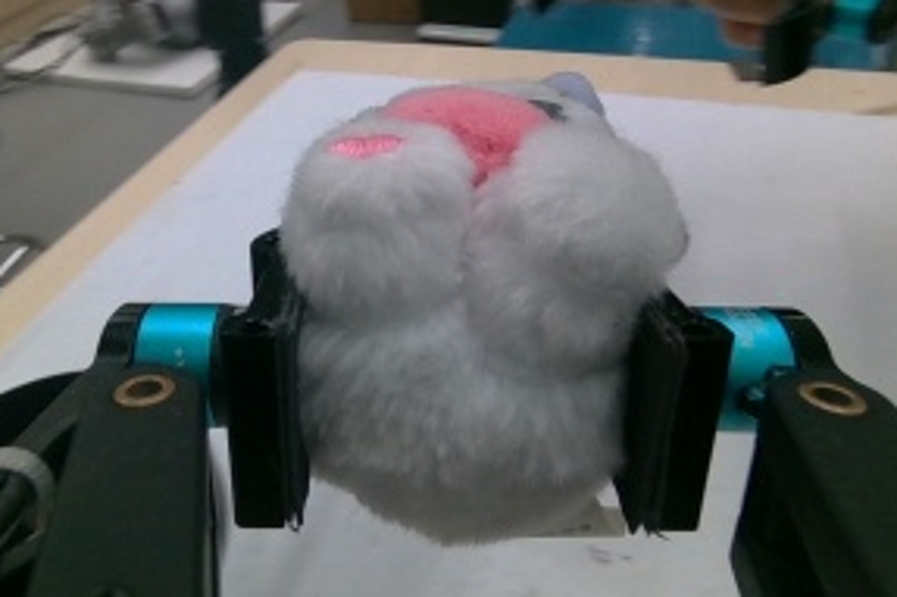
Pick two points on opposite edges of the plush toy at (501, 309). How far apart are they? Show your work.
True size ≈ 4.1 cm
Edges: (301, 331), (658, 293)
Size in pixels = √((658 - 301)² + (331 - 293)²) = 359 px
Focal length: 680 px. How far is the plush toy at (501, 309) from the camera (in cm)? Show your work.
Depth = focal length × true size / size in pixels = 680 × 4.1 / 359 = 7.8 cm
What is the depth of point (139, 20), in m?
2.180
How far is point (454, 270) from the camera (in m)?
0.074
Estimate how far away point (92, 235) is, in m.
0.503
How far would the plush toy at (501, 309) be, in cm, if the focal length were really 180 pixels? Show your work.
Depth = focal length × true size / size in pixels = 180 × 4.1 / 359 = 2.1 cm
